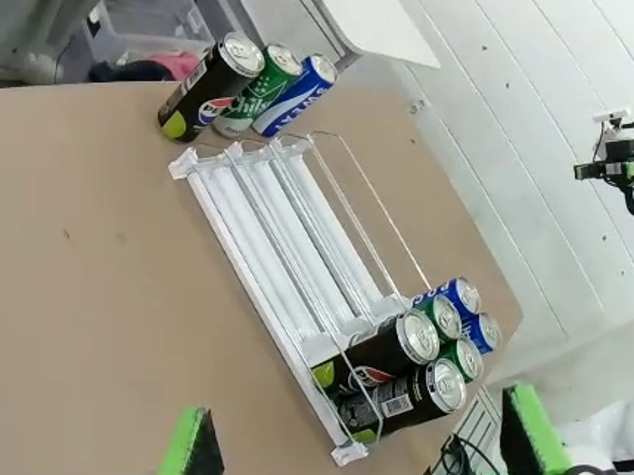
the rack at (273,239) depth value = 25.1 in.
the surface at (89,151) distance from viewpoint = 20.1 in.
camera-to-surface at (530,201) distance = 77.6 in.
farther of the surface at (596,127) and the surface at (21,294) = The surface at (596,127).
